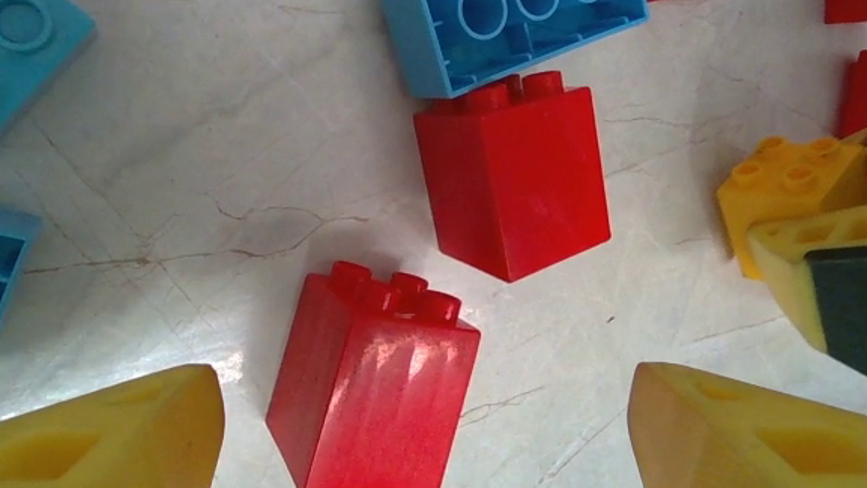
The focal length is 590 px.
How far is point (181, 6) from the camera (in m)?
0.12
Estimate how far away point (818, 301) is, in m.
0.16
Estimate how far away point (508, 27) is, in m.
0.14
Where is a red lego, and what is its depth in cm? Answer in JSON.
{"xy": [376, 389], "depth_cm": 11.9}
